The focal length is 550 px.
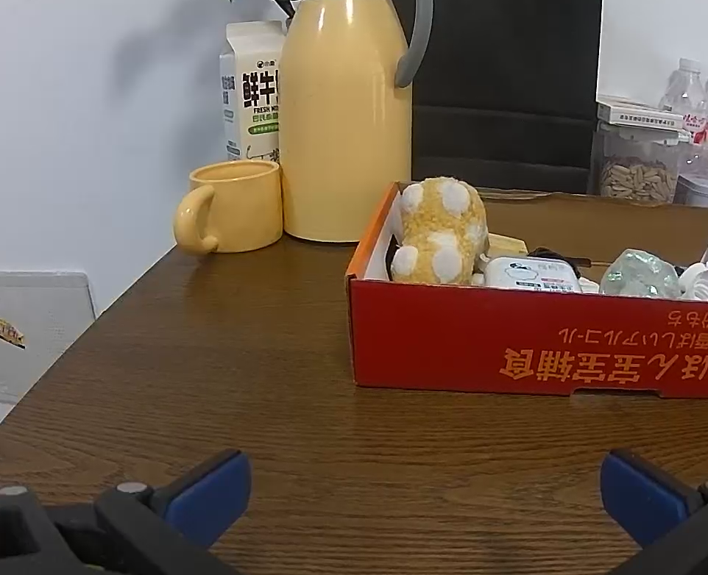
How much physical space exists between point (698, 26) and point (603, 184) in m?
0.312

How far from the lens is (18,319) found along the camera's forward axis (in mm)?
1001

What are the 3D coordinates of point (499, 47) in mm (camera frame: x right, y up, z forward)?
(165, 289, 596)

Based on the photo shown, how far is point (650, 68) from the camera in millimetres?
659

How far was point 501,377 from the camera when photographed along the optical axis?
1.011ft

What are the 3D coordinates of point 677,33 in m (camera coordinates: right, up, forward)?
(0.448, 0.377, 0.629)

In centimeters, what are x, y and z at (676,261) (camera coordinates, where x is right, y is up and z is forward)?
(31.6, 3.0, 47.6)

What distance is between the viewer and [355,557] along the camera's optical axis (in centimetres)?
21.5

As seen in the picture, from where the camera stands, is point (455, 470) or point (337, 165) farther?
point (337, 165)

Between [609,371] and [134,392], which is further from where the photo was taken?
[134,392]

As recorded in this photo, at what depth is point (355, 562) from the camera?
212 millimetres

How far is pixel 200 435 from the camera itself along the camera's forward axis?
0.295m

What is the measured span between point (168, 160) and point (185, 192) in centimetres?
5.8

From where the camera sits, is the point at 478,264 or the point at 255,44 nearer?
the point at 478,264

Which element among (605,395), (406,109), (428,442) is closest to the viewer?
(428,442)

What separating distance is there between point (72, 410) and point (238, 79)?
0.410 metres

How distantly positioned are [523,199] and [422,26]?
7.39 inches

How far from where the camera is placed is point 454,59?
614 millimetres

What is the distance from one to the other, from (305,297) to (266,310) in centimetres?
3.7

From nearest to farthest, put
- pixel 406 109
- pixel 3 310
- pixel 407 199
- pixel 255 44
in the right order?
pixel 407 199
pixel 406 109
pixel 255 44
pixel 3 310

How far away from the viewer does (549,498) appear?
23.6 centimetres

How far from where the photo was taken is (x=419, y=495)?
0.808 ft

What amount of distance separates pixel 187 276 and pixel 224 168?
149 millimetres
